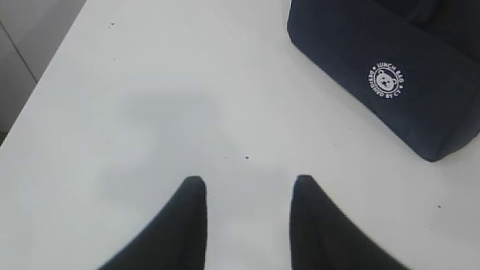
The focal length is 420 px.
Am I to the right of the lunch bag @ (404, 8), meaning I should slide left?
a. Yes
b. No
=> b. No
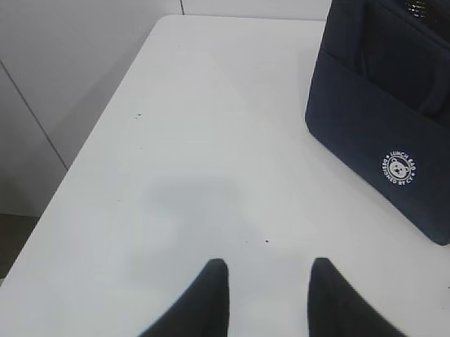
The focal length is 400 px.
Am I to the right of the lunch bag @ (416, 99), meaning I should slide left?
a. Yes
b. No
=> b. No
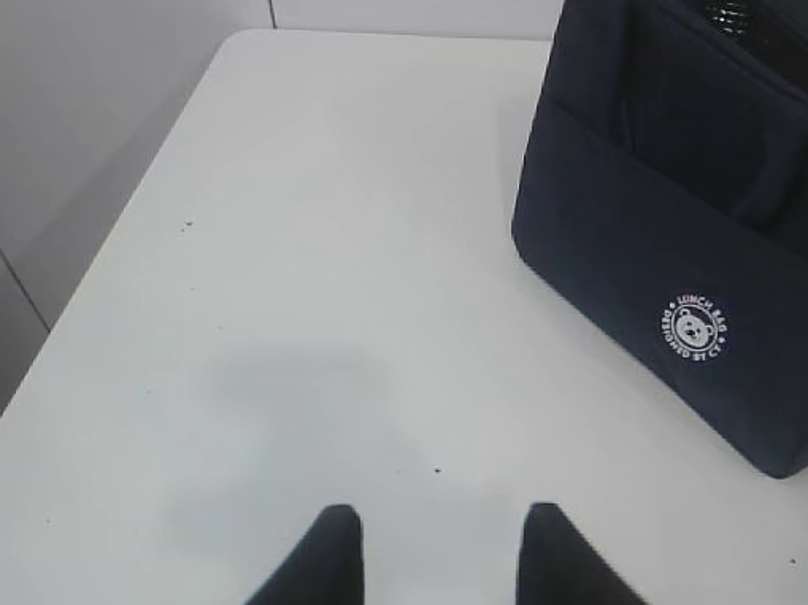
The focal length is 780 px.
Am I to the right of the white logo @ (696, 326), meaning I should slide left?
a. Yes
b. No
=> b. No
